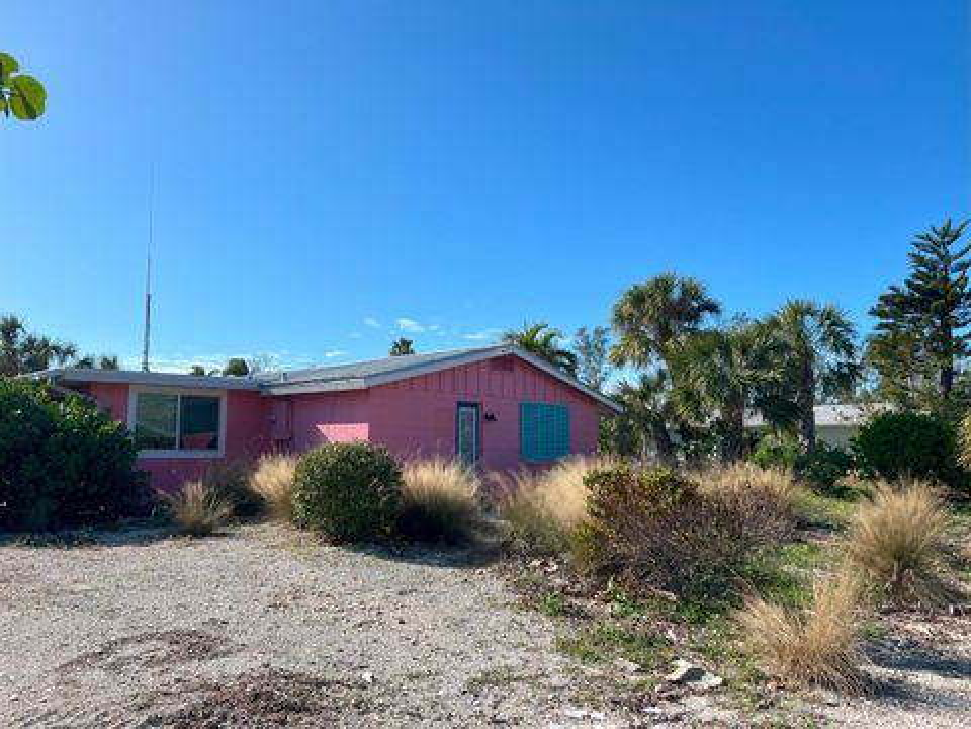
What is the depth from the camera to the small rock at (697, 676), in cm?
462.1
